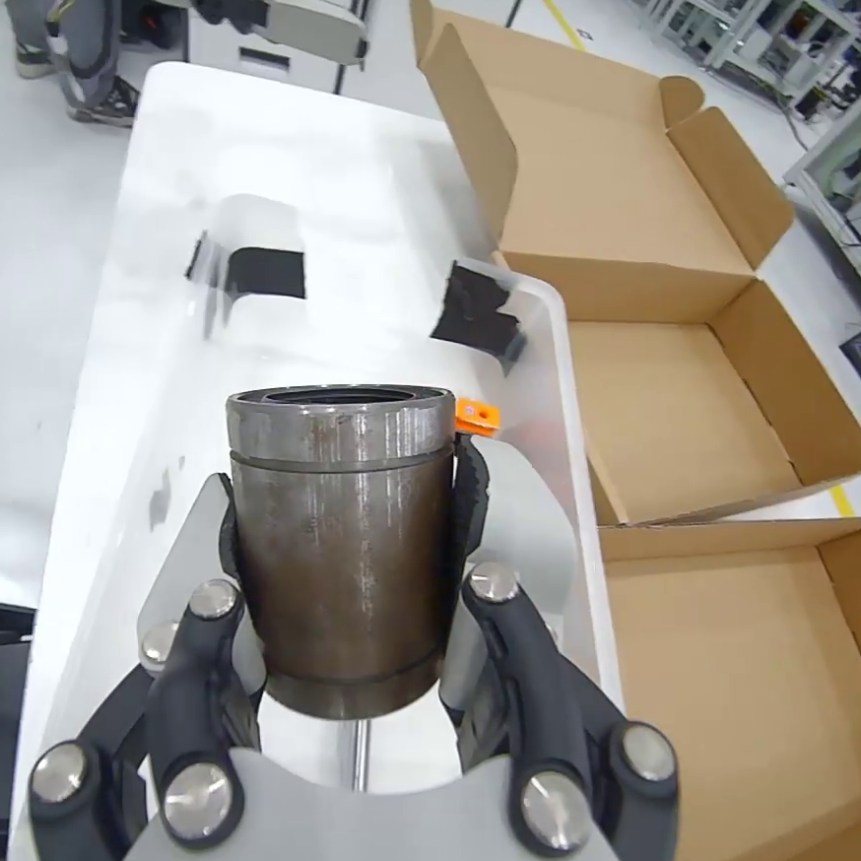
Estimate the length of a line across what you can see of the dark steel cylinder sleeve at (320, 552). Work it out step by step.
True size ≈ 4.8 cm
Edge pixels: (236, 552), (451, 552)
Apparent size = 451 - 236 = 215 px
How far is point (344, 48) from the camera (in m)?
0.222
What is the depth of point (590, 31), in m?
2.881
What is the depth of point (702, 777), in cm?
27.9
